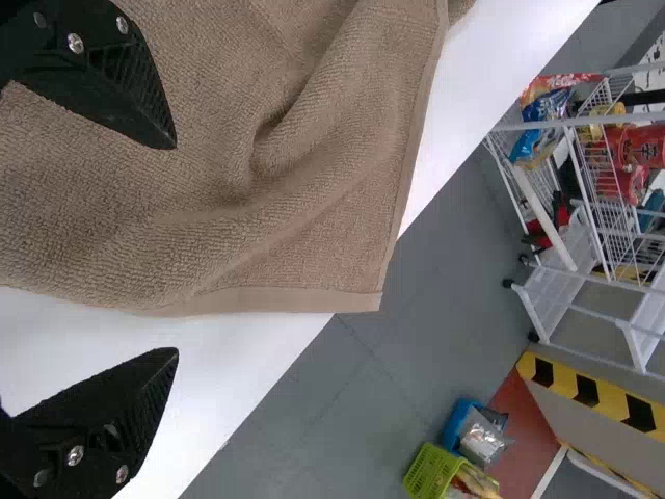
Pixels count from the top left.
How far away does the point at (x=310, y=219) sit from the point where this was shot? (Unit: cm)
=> 24.9 centimeters
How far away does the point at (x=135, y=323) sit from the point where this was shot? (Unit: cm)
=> 21.3 centimeters
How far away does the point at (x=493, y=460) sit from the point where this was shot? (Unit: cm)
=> 167.9 centimeters
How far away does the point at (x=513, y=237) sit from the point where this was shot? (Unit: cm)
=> 173.9 centimeters
